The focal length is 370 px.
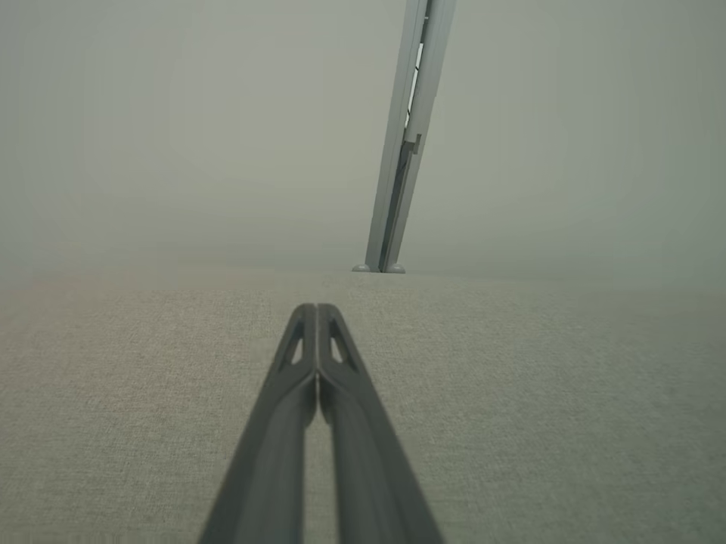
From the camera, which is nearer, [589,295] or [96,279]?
[96,279]

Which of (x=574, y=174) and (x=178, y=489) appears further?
(x=574, y=174)

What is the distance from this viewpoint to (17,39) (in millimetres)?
516

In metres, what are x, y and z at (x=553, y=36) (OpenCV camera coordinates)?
(0.309, -0.384, 0.640)

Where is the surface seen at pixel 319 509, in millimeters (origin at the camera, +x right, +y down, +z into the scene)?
(-23, 130, 196)

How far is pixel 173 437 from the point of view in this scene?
0.218 meters

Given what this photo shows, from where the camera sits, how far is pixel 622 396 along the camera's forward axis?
0.317 m

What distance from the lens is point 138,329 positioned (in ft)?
1.004

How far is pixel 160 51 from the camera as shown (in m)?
0.560

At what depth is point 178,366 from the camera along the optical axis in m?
0.270

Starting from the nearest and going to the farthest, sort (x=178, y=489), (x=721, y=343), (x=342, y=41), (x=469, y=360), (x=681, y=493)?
1. (x=178, y=489)
2. (x=681, y=493)
3. (x=469, y=360)
4. (x=721, y=343)
5. (x=342, y=41)

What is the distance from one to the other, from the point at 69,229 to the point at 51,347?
523 millimetres

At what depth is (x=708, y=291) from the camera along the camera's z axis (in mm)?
918

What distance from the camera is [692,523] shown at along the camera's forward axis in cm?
22.7

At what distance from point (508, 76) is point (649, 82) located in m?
0.254

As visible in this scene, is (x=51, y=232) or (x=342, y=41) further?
(x=51, y=232)

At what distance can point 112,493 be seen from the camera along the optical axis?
0.182 metres

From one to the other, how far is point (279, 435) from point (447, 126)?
70.7 cm

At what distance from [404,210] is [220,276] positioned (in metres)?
0.435

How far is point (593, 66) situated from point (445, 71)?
25.3 centimetres

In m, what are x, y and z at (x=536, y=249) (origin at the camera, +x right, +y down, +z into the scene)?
(0.363, -0.047, 0.824)

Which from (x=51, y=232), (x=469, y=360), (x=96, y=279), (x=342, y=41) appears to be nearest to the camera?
(x=469, y=360)

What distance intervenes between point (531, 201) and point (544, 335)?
0.462 metres
